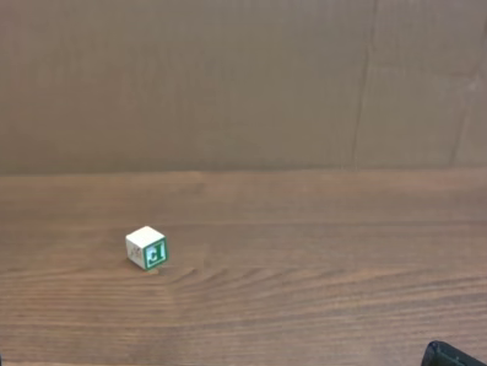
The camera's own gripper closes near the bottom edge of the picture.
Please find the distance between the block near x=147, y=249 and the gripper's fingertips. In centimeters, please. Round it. 30 centimetres
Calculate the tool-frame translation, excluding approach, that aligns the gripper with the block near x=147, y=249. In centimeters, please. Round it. left: 6 centimetres; down: 13 centimetres
